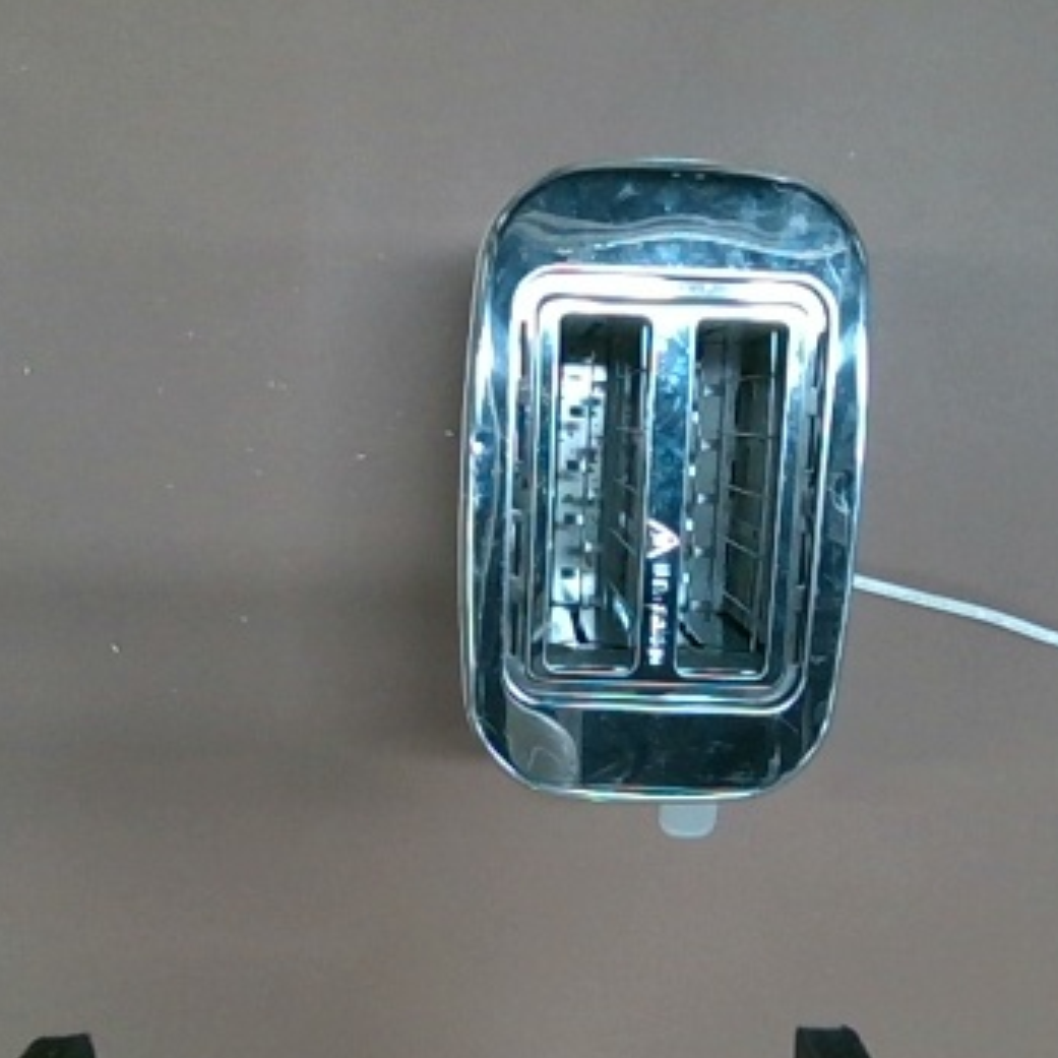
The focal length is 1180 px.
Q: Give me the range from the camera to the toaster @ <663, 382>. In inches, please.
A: ~17.6 in
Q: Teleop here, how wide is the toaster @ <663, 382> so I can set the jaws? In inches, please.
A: ~6.1 in
